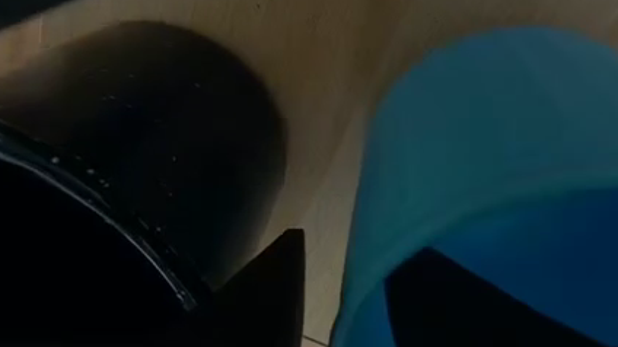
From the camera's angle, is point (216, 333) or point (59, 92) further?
point (59, 92)

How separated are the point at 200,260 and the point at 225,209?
0.023m

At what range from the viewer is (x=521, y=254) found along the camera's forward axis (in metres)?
0.158

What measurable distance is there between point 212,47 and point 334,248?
9.3cm

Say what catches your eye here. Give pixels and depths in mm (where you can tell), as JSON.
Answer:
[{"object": "dark navy cup", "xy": [60, 244], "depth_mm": 154}, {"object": "blue mug", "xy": [554, 201]}]

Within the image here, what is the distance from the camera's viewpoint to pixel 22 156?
77 millimetres

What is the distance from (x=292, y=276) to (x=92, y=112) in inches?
2.10

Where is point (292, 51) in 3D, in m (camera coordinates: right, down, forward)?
(-0.005, -0.039, 0.153)

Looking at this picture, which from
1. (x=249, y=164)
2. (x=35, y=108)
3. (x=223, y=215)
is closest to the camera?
(x=35, y=108)

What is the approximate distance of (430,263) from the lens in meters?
0.085

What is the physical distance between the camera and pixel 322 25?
14.7 centimetres

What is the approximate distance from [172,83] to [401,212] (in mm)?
76

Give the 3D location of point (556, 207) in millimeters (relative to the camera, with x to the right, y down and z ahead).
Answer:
(83, 11, 157)

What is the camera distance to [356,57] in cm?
15.1

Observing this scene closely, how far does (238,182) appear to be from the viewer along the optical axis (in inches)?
5.06

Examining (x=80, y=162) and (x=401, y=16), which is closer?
(x=80, y=162)

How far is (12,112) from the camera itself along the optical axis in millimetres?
84

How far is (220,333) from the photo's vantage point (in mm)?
61
